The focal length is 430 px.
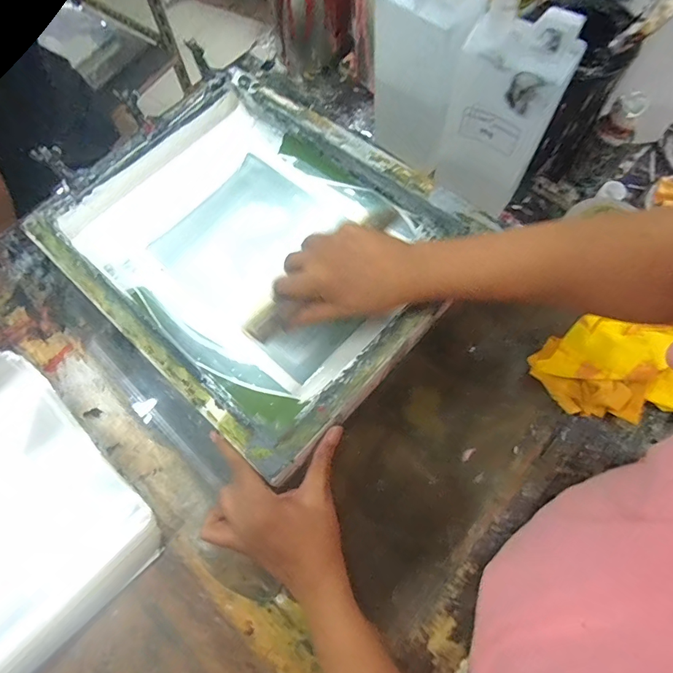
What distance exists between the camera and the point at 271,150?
58.0cm

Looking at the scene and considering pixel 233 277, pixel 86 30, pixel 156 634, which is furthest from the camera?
pixel 86 30

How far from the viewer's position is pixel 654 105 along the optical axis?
1.621 ft

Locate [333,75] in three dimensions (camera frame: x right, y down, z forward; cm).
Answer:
(-0.4, -38.4, 63.3)

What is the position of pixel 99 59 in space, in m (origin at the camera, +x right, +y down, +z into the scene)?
(-0.654, -0.766, 1.188)

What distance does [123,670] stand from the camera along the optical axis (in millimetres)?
389

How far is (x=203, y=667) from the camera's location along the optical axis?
386mm

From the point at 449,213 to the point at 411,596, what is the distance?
0.390 metres

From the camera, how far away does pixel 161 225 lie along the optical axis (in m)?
0.552

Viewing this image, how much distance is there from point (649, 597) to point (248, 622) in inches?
12.89

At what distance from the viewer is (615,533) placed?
260 mm

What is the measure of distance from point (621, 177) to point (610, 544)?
0.482 m

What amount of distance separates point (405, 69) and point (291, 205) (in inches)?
7.81

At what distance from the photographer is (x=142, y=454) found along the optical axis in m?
0.463

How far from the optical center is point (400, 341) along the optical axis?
0.413m

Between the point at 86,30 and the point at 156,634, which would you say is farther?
the point at 86,30

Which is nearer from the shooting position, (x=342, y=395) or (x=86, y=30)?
(x=342, y=395)

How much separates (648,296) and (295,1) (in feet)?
1.768

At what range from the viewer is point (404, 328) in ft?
1.375

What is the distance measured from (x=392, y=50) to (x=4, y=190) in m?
0.570

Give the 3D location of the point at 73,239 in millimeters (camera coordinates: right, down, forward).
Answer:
(-332, -122, 544)

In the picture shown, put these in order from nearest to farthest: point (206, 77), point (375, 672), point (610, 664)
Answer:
1. point (610, 664)
2. point (375, 672)
3. point (206, 77)
